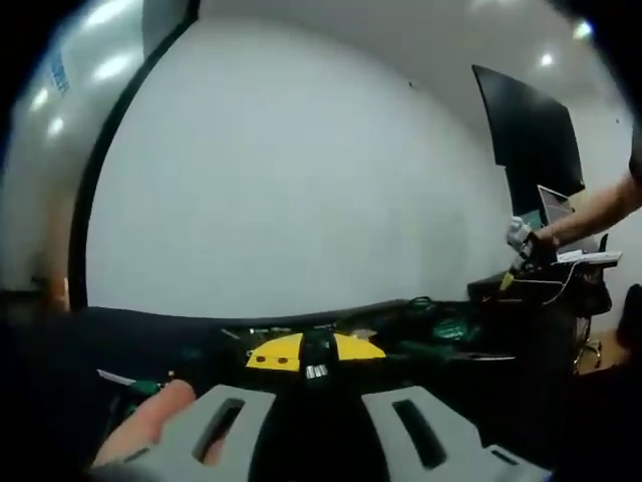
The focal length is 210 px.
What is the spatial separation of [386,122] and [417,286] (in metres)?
0.89

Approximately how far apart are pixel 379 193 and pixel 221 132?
684 mm

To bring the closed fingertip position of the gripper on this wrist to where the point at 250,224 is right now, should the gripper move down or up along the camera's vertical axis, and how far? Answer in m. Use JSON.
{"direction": "up", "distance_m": 0.100}

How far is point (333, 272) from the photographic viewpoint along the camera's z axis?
735 mm

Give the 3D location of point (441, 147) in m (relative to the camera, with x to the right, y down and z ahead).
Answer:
(0.844, -0.673, 1.259)

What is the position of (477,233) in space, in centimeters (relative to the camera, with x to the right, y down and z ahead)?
(117.9, -5.3, 132.9)

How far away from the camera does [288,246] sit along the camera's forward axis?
2.212 feet

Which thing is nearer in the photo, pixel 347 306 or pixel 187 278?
pixel 187 278

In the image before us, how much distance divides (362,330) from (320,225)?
1.443ft

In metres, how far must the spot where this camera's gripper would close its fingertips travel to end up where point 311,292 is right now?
0.58

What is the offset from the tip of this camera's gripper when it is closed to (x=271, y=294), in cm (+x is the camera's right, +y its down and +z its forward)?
(-16.3, 11.7, 50.2)

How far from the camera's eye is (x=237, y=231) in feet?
1.98

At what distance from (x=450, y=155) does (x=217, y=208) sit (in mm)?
1559

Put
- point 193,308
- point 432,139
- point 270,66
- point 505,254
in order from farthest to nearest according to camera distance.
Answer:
point 505,254, point 432,139, point 270,66, point 193,308

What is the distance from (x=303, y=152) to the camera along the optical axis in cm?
74.5

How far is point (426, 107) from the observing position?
1303 millimetres

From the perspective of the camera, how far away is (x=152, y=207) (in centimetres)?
48.1

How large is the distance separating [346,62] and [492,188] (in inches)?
73.99

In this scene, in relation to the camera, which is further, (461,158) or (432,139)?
(461,158)

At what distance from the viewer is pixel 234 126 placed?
2.074 feet

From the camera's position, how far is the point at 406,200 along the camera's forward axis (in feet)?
3.17

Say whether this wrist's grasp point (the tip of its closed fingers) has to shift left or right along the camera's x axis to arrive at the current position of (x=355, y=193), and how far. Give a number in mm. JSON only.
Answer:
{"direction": "right", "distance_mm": 124}

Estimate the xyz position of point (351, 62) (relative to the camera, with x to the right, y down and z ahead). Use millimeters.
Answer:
(169, -1127, 992)

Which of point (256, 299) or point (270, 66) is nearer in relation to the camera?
point (256, 299)

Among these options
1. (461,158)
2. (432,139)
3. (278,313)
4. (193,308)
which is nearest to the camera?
(193,308)

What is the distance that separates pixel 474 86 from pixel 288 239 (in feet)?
7.08

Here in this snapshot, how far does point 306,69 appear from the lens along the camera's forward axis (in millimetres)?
816
